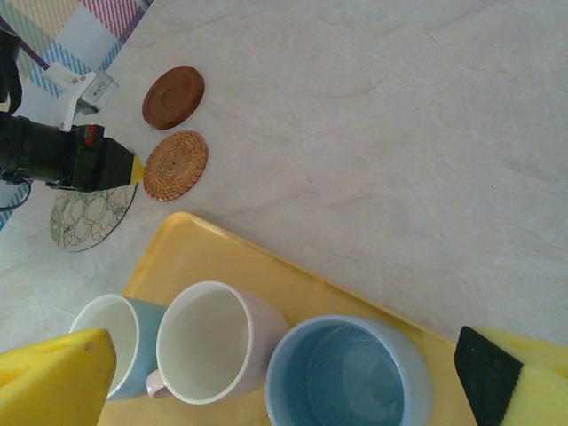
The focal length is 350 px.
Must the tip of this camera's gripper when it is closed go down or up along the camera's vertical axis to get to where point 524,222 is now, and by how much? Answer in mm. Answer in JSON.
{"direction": "up", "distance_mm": 29}

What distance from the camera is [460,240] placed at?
11.45 inches

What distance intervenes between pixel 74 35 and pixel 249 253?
1.961 ft

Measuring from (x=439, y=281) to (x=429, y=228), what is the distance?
0.047 meters

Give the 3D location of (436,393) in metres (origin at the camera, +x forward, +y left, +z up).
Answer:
(0.256, -0.116, -0.133)

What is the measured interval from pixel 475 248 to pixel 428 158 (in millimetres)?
95

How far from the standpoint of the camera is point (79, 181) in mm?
342

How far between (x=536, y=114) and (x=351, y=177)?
0.551ft

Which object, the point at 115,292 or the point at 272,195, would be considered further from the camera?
the point at 115,292

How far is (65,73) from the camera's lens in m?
0.370

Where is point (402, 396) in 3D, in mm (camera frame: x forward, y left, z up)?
(258, -92, -136)

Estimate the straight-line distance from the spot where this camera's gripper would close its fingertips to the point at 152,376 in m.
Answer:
0.216

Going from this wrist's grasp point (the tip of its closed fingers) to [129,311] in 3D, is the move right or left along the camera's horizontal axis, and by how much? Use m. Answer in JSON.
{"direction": "left", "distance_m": 0.139}

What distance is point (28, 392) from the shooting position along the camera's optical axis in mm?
64

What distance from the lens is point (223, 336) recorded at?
0.311m

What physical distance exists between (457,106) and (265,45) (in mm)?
280

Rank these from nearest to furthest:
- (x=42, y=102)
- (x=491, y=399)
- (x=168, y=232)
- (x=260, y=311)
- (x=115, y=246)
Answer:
(x=491, y=399), (x=260, y=311), (x=168, y=232), (x=115, y=246), (x=42, y=102)

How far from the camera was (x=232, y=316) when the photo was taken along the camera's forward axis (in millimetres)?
312

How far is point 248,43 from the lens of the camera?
1.666ft

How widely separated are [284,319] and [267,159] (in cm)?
19.1

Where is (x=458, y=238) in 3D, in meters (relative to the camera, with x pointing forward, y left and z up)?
(0.292, -0.150, -0.020)

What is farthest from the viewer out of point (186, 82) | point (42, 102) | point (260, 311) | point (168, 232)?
point (42, 102)

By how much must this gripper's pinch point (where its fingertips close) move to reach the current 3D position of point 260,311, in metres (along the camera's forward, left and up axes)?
(0.160, 0.016, -0.035)

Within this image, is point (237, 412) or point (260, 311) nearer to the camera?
point (260, 311)

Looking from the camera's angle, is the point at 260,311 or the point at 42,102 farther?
the point at 42,102

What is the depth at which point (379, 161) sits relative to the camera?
350mm

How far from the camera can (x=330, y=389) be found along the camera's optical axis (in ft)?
0.934
